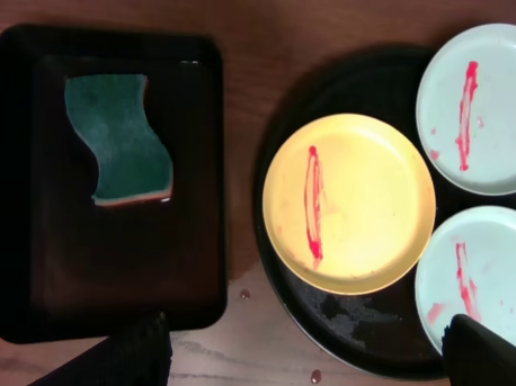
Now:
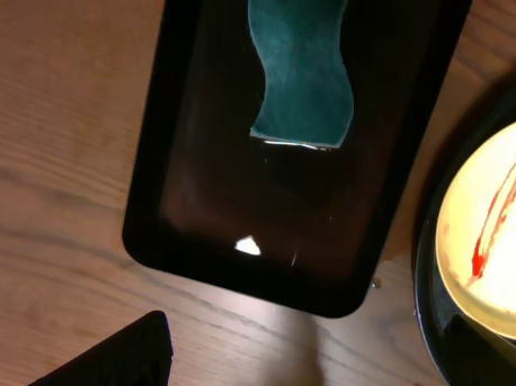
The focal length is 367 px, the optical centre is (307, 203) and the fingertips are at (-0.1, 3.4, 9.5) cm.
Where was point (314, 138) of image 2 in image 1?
[146, 190]
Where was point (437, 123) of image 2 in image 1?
[244, 157]
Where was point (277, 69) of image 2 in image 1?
[103, 149]
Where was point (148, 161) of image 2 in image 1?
[7, 253]
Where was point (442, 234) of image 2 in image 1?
[277, 234]
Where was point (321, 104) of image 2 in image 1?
[144, 164]
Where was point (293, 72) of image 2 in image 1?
[115, 147]
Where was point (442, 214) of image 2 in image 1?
[271, 219]
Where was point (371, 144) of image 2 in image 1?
[198, 185]
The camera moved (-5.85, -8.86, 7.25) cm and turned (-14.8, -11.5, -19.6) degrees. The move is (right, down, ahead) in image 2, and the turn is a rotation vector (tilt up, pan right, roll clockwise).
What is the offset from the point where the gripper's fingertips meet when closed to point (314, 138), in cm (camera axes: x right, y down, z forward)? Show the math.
Match in image 1: (146, 190)
Lens distortion: small
Without the rotation = (146, 190) rotated by (14.8, 11.5, 19.6) degrees = (249, 56)
Parallax in y = 56 − 138 = -82 px
Pixels from centre = 56 − 203 = -147 px
Depth = (focal length × move down − pixels from centre × move ahead) / parallax = (367 × (-8.86) − (-147) × 7.25) / (-82) = (-3251.62 − (-1065.75)) / (-82) = -2185.87 / (-82) = 26.7 cm
Right of the camera = (x − centre x) × depth / focal length = (314 − 307) × 26.7 / 367 = 0.5 cm
Down from the camera = (y − centre y) × depth / focal length = (138 − 203) × 26.7 / 367 = -4.7 cm
Offset = (right, down, depth) − fingertips = (0.5, -4.7, 26.7) − (-0.1, 3.4, 9.5) = (0.6, -8.1, 17.2) cm
Between the fingers? no
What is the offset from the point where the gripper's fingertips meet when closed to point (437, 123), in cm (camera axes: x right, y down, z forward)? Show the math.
Match in image 1: (244, 157)
Lens distortion: small
Without the rotation = (244, 157) rotated by (14.8, 11.5, 19.6) degrees = (353, 50)
Parallax in x = 353 − 437 = -84 px
Pixels from centre = 353 − 307 = 46 px
Depth = (focal length × move right − pixels from centre × move ahead) / parallax = (367 × (-5.85) − 46 × 7.25) / (-84) = (-2146.95 − 333.5) / (-84) = -2480.45 / (-84) = 29.5 cm
Right of the camera = (x − centre x) × depth / focal length = (437 − 307) × 29.5 / 367 = 10.4 cm
Down from the camera = (y − centre y) × depth / focal length = (123 − 203) × 29.5 / 367 = -6.4 cm
Offset = (right, down, depth) − fingertips = (10.4, -6.4, 29.5) − (-0.1, 3.4, 9.5) = (10.5, -9.8, 20.0) cm
Between the fingers? no
